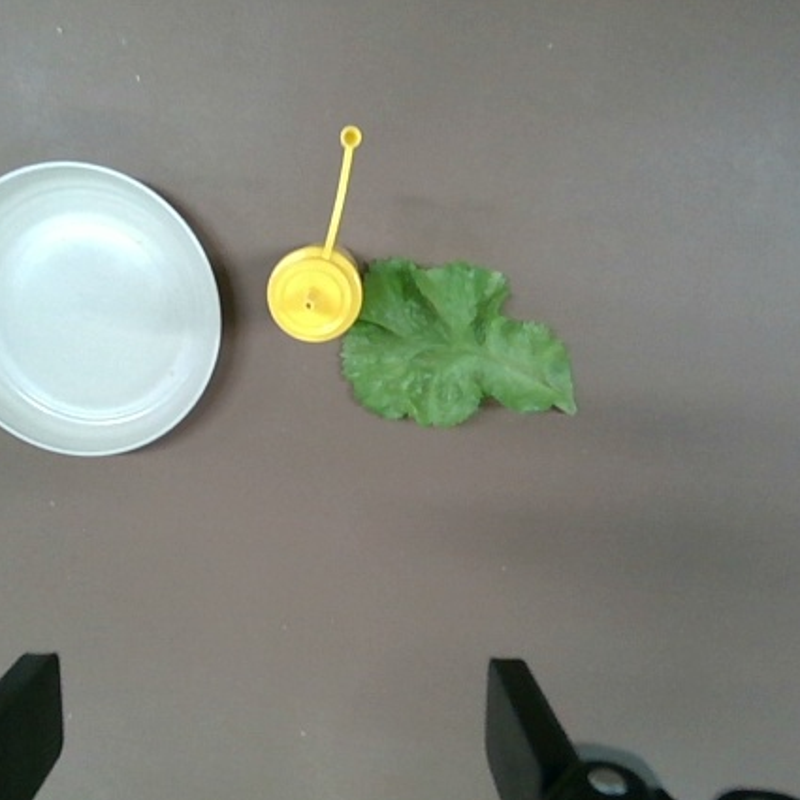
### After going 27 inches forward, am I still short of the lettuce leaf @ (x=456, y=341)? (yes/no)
No

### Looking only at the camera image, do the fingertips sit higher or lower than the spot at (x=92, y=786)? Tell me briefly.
In the camera image, the fingertips appear higher than the spot at (x=92, y=786).

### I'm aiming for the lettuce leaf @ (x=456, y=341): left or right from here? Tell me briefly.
Right, no doubt.

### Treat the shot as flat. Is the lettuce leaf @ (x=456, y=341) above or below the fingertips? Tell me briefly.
In the shot, the lettuce leaf @ (x=456, y=341) is above the fingertips.

